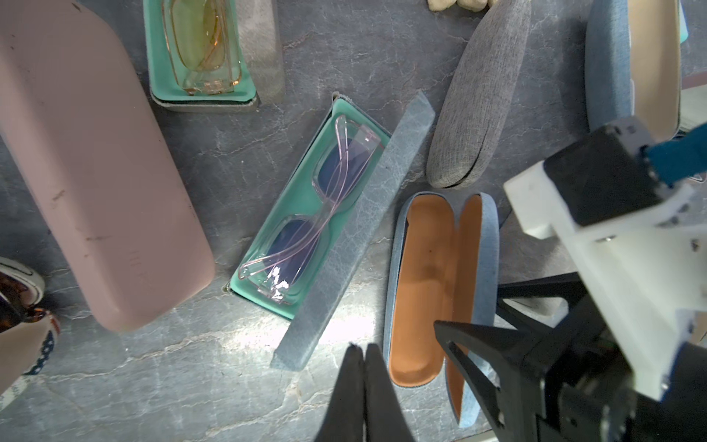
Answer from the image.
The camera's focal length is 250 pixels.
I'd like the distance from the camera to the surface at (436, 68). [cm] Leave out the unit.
23.6

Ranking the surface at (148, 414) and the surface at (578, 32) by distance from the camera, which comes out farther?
surface at (578, 32)

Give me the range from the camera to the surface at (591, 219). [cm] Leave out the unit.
8.9

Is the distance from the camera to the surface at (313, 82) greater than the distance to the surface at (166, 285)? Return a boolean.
True

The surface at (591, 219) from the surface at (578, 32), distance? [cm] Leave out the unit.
32.5

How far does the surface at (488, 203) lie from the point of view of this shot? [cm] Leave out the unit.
18.7

